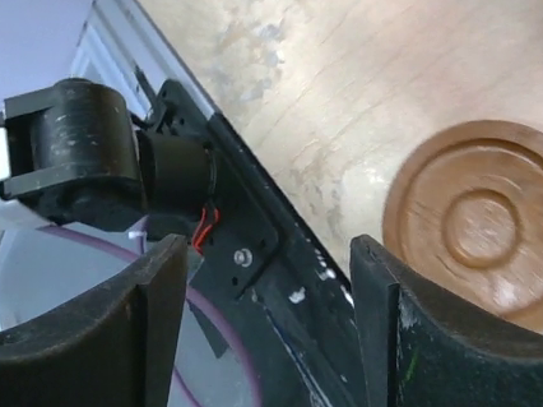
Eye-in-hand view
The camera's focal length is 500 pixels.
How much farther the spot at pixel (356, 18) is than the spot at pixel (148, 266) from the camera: 0.202 meters.
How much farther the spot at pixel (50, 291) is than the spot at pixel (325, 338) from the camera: 0.295 meters.
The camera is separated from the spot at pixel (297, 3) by 0.355 meters.
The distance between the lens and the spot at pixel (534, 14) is 0.242 meters.
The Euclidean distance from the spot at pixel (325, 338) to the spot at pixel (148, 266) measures 0.226 meters.
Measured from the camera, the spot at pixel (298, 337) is 0.336 meters away.
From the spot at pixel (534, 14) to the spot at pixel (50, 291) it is 0.585 meters.
